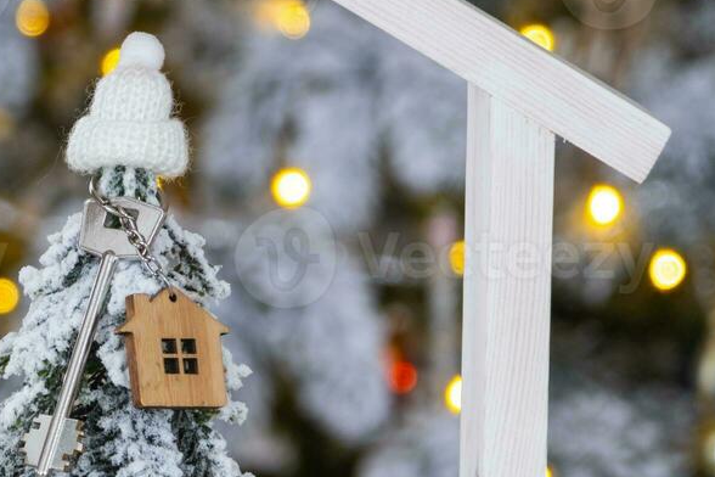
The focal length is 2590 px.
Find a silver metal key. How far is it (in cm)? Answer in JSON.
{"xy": [113, 247], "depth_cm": 78.6}
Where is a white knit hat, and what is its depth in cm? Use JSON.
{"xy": [130, 117], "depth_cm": 78.3}
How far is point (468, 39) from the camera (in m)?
0.776
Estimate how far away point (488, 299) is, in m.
0.781
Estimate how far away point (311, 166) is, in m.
1.132
